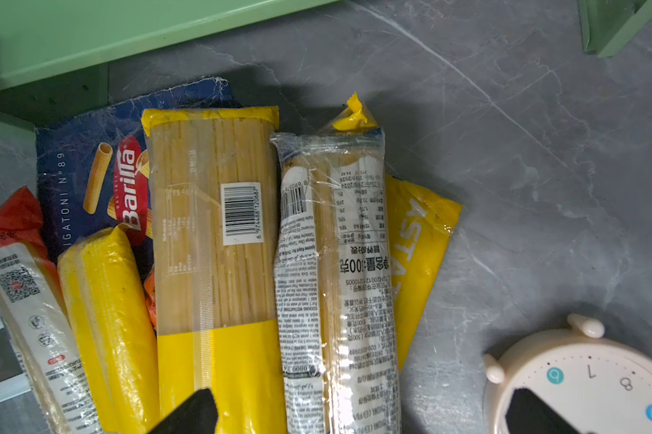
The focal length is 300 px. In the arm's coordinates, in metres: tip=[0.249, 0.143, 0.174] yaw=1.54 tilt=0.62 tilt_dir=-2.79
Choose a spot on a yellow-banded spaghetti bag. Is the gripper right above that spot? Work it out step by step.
Yellow-banded spaghetti bag: pixel (214, 180)
Going straight down, the gripper lands at: (397, 333)
Gap right in the picture ≈ -0.112 m
Gap up in the picture ≈ 0.094 m
Picture right, in the arm's axes = (cos(yaw), sin(yaw)) = (cos(1.54), sin(1.54)) = (0.031, 1.000)
Picture up, in the arm's axes = (-sin(yaw), cos(yaw)) = (-1.000, 0.031)
Move = gap right · picture right + gap up · picture up = -0.112 · (0.031, 1.000) + 0.094 · (-1.000, 0.031) = (-0.097, -0.109) m
New position = tip + move = (0.249, 0.143) + (-0.097, -0.109) = (0.152, 0.034) m
Distance to move = √((-0.097)² + (-0.109)²) = 0.146 m
Lined up (within 0.02 m)? 0.146 ≥ 0.02, so no
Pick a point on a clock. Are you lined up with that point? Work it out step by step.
Clock: pixel (605, 388)
Going straight down, the gripper lands at: (397, 333)
Gap right in the picture ≈ 0.128 m
Gap up in the picture ≈ -0.034 m
Picture right, in the arm's axes = (cos(yaw), sin(yaw)) = (cos(1.54), sin(1.54)) = (0.031, 1.000)
Picture up, in the arm's axes = (-sin(yaw), cos(yaw)) = (-1.000, 0.031)
Move = gap right · picture right + gap up · picture up = 0.128 · (0.031, 1.000) + (-0.034) · (-1.000, 0.031) = (0.038, 0.127) m
New position = tip + move = (0.249, 0.143) + (0.038, 0.127) = (0.287, 0.270) m
Distance to move = √(0.038² + 0.127²) = 0.133 m
Lined up (within 0.02 m)? 0.133 ≥ 0.02, so no
